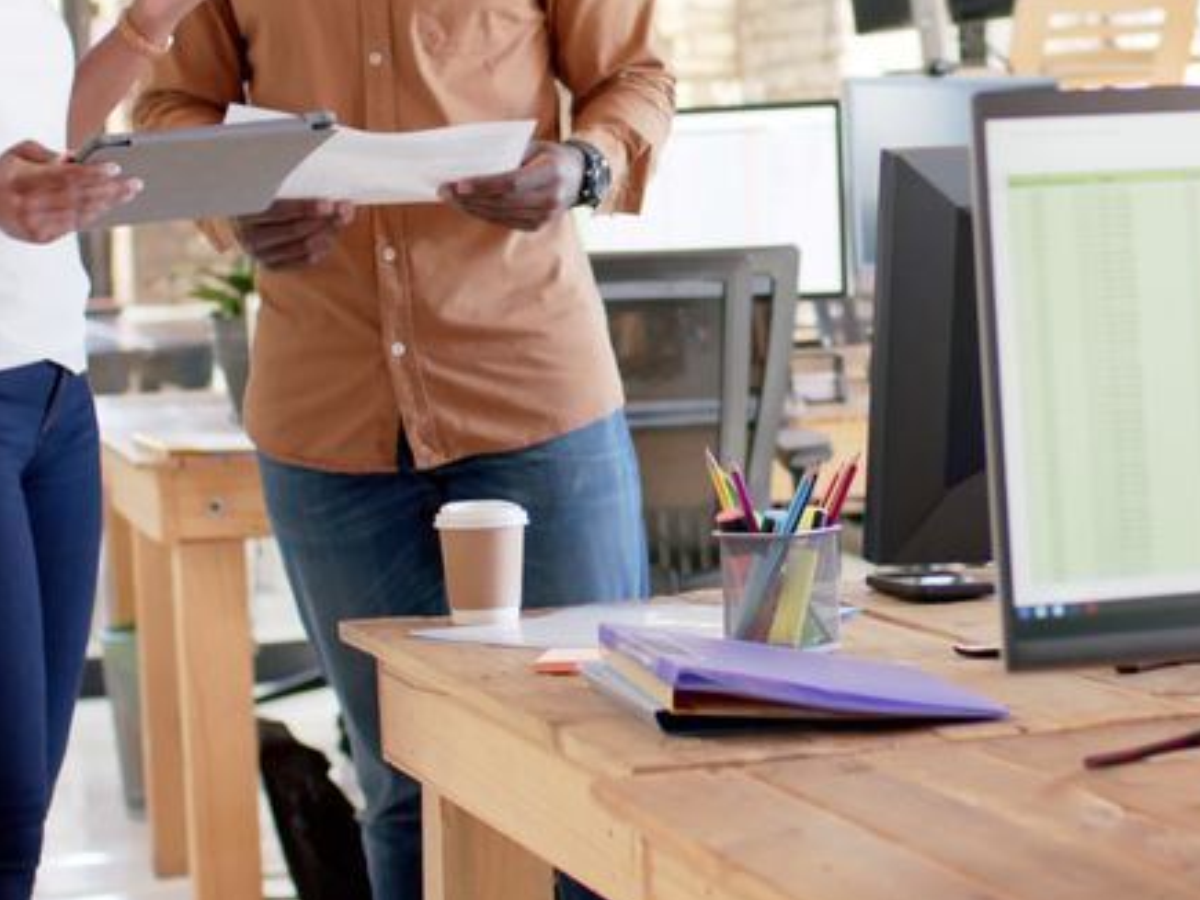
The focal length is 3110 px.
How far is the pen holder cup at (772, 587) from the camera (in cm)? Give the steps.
Opposite edges: (723, 587), (839, 587)
Physical span: about 8.0 cm
Span in the image = 839 - 723 = 116 px
Depth = focal length * physical span / span in the image = 3110 * 8.0 / 116 = 214.5 cm
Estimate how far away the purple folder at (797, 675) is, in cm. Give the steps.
Opposite edges: (590, 665), (1008, 711)
Physical span: about 25.3 cm
Span in the image = sqrt((1008 - 590)^2 + (711 - 665)^2) = 421 px
Depth = focal length * physical span / span in the image = 3110 * 25.3 / 421 = 186.9 cm
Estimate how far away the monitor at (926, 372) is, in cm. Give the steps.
Opposite edges: (926, 148), (926, 601)
Physical span: about 32.6 cm
Span in the image = 601 - 148 = 453 px
Depth = focal length * physical span / span in the image = 3110 * 32.6 / 453 = 223.8 cm
